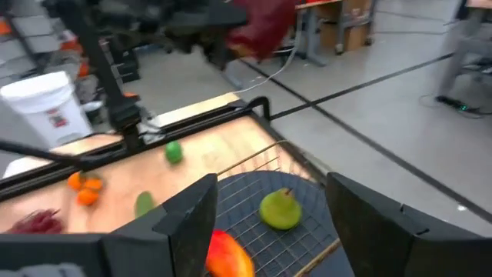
Please work out how wide the green fruit at (280, 210) is. In meters, please. Round it. Number only. Answer: 0.07
